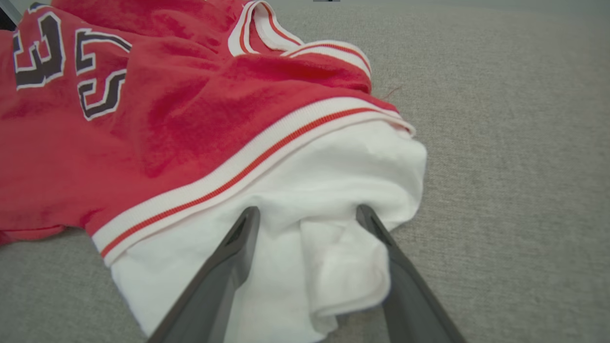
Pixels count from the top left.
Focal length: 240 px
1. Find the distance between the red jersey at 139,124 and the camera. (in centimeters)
Estimated at 12.7 centimeters.
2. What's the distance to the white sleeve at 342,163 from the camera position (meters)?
Around 0.103 meters.
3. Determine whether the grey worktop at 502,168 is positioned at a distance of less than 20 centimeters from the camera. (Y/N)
Y
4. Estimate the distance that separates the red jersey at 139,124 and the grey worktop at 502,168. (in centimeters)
I get 19.2 centimeters.
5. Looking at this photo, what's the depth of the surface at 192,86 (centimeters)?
I'd estimate 12.5 centimeters.
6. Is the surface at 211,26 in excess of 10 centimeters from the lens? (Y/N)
Y
